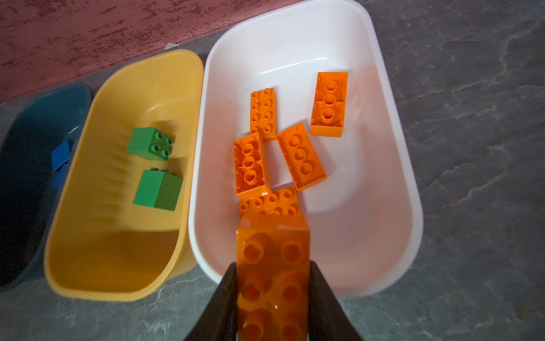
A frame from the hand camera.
Query: Suppose I flip the picture like a mirror. Where does the orange brick @ (x=330, y=97) land relative to the small green plastic brick @ (x=150, y=143): right or left?
Result: left
Query: If the orange brick @ (x=330, y=97) is nudged a bit to the left in the camera view, does the horizontal gap between it and the small green plastic brick @ (x=150, y=143) shrink?
Result: yes
